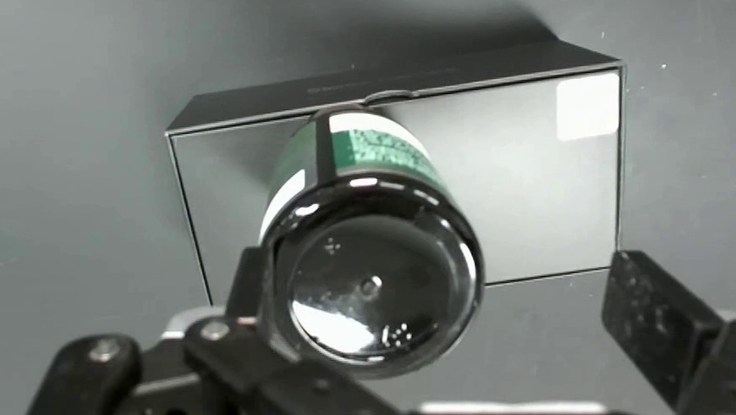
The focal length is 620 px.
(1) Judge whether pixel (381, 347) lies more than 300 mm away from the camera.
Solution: no
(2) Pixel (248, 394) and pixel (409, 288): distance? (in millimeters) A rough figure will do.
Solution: 81 mm
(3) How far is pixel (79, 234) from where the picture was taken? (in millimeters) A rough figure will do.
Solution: 362 mm
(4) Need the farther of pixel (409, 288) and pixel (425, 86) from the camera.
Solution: pixel (425, 86)
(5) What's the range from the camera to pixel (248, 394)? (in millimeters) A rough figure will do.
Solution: 95 mm
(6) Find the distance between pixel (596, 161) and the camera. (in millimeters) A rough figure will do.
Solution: 284 mm
